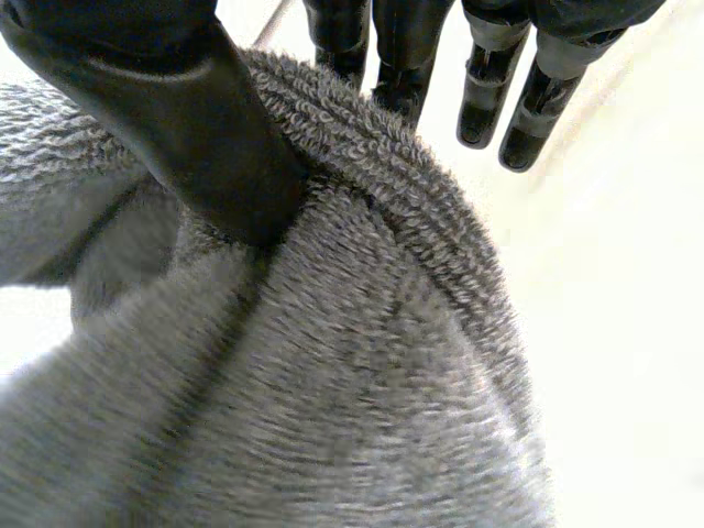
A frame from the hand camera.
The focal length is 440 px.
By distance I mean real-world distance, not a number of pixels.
est. distance point (649, 251) to point (658, 490): 26.9 cm.
point (658, 490) range from camera: 48.0 cm.
lens-to-point (671, 119) distance: 50.6 cm.
measured depth of point (642, 208): 51.1 cm.
point (649, 251) distance from viewpoint: 50.4 cm.
